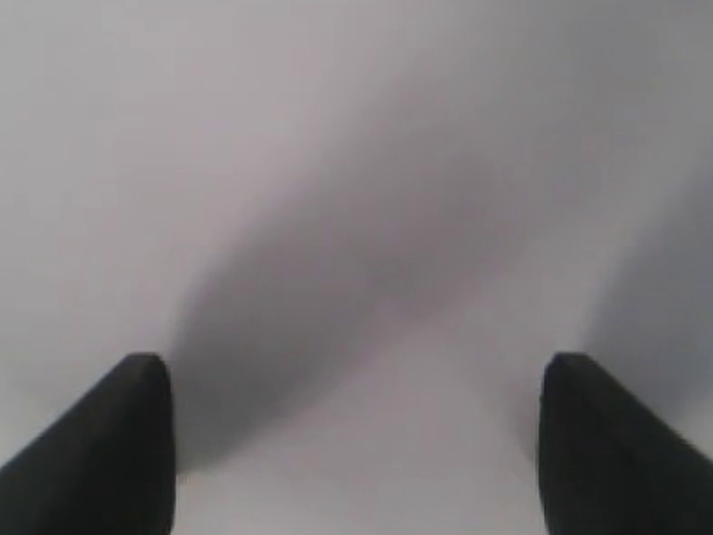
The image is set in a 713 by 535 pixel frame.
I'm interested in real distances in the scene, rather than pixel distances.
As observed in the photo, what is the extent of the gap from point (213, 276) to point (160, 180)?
0.015m

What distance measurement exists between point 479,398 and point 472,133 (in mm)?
37

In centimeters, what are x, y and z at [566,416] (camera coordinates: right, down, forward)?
(2.6, 1.8, 11.2)

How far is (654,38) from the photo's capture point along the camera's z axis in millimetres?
120

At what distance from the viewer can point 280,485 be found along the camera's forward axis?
0.128 meters

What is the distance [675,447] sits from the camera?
0.308 feet

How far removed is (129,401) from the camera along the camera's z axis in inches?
4.06

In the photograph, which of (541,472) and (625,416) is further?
(541,472)

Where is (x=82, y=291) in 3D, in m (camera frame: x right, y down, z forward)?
(-0.038, 0.003, 0.124)

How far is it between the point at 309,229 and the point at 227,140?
0.017 m

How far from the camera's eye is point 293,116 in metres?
0.121

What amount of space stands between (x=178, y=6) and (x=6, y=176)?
0.033 meters

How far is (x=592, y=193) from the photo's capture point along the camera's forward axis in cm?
12.3

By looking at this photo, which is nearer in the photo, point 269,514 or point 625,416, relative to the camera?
point 625,416

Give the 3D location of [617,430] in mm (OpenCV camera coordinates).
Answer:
(27, 17, 97)

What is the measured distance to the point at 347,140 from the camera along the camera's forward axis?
12.2cm

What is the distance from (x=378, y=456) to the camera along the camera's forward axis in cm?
12.8

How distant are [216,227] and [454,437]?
4.4cm

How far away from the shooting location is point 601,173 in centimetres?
12.3

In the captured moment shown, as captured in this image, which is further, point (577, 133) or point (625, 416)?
point (577, 133)
